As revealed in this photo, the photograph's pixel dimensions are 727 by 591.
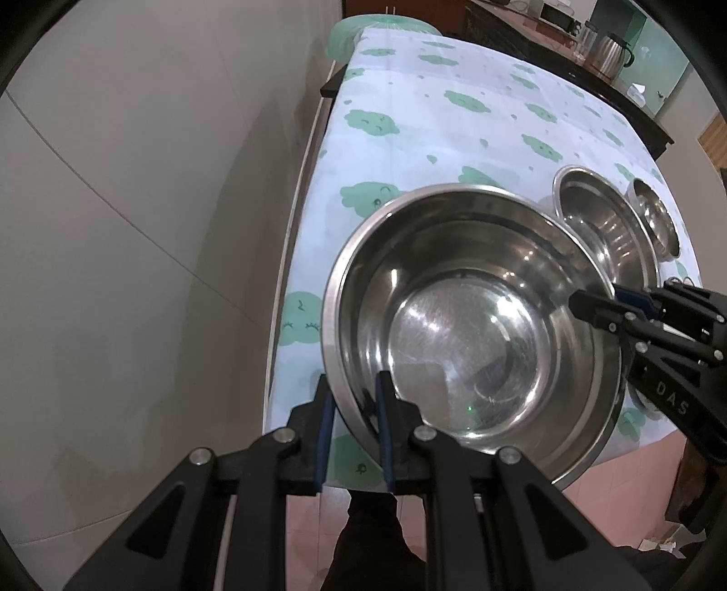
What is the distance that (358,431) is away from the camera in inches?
4.04

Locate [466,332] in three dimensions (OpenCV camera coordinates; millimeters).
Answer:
(74, 14, 175)

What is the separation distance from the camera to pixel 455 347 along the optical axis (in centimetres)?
17.3

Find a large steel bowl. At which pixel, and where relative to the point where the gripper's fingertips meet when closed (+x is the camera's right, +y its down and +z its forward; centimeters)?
(468, 318), offset (7.7, -2.9, 4.7)

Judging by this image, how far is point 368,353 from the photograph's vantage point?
0.16 metres

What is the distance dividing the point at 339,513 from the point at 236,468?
103.8cm

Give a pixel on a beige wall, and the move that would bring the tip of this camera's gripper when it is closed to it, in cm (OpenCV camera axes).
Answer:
(136,227), offset (-29.1, -14.6, 14.2)

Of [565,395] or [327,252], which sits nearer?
[565,395]

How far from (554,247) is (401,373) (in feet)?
0.43

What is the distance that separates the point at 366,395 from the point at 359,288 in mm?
55

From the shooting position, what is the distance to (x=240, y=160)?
528 mm

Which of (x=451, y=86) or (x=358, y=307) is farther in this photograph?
(x=451, y=86)

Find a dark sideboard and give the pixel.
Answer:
(568, 59)

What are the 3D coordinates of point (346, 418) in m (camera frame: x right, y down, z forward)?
(-0.004, 0.043, 0.104)

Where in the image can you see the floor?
[614,491]

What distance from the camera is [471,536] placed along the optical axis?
0.04 meters

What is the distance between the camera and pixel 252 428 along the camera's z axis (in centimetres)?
71.0

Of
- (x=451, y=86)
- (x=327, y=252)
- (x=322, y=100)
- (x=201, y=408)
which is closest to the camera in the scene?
(x=327, y=252)

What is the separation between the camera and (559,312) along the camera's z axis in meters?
0.15

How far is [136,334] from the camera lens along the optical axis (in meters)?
0.29

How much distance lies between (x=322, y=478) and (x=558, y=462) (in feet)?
0.42
